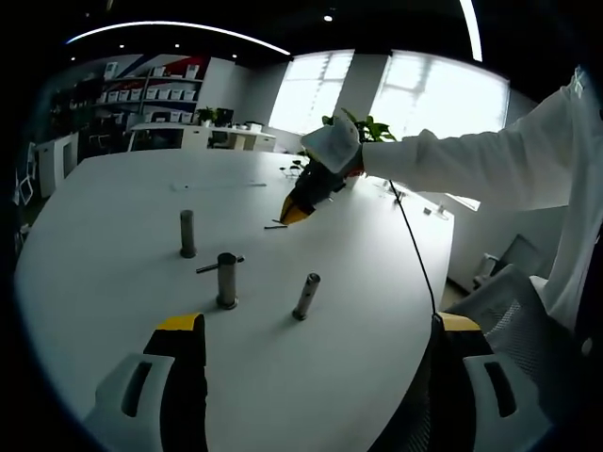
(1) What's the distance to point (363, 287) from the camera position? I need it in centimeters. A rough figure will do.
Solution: 30 centimeters
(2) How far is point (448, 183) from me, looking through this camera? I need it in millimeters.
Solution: 241 millimeters
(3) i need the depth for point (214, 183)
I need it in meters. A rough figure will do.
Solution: 0.50 meters
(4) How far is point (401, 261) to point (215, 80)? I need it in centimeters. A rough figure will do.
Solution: 579 centimeters
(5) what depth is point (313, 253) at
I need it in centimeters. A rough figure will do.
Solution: 35 centimeters
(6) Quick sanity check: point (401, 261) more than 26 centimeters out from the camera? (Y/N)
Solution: Y
